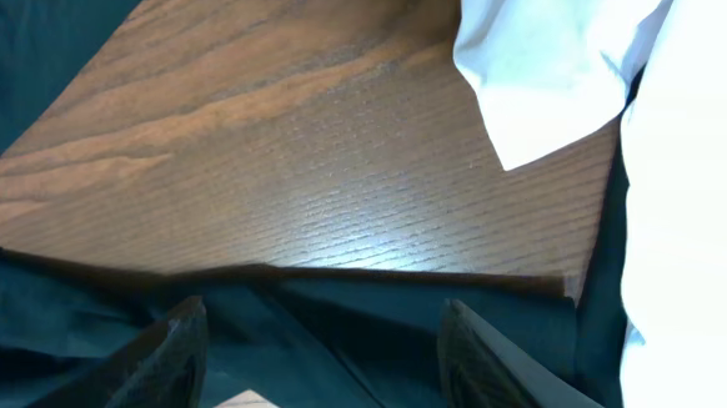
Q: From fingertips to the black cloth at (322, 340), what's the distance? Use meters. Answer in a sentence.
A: The black cloth at (322, 340) is located 0.140 m from the end effector's fingertips.
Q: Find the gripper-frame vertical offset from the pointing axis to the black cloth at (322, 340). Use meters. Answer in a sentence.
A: The gripper's vertical error to the black cloth at (322, 340), expressed in its own frame, is 0.102 m down.
